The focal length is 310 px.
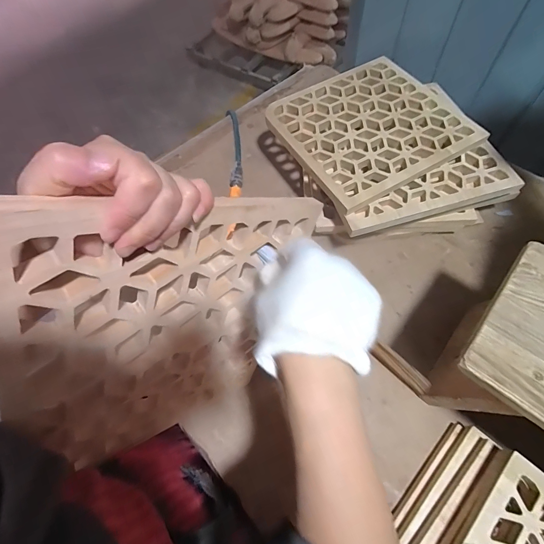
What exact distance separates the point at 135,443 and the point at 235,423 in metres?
0.171

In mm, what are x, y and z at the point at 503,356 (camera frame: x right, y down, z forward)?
(230, 84, 309)

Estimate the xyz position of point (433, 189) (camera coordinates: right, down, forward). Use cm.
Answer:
(27.2, -13.8, 52.4)

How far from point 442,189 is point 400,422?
0.386 meters

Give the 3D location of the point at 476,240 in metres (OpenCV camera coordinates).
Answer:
(0.401, -0.062, 0.611)

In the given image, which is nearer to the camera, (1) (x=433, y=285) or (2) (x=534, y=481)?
(2) (x=534, y=481)

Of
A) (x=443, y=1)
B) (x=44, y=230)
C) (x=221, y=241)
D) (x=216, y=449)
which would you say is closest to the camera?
(x=44, y=230)

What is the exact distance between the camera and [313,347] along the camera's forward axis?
20.6 cm

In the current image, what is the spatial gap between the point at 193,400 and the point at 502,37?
2159 millimetres

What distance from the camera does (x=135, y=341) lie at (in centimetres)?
26.3

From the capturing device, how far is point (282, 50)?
7.905 ft

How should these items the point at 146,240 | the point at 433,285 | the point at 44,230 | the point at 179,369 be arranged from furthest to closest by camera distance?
1. the point at 433,285
2. the point at 179,369
3. the point at 146,240
4. the point at 44,230

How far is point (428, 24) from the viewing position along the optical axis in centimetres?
165.6

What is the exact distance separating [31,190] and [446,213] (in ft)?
1.982

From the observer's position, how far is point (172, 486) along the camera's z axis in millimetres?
357

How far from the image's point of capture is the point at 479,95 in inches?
68.40

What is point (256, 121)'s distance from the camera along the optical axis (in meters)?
0.800

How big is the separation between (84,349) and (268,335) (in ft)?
0.459

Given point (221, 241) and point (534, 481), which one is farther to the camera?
point (534, 481)

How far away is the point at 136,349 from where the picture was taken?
269 millimetres

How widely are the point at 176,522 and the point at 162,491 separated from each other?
34 millimetres

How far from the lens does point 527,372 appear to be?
30.3 cm
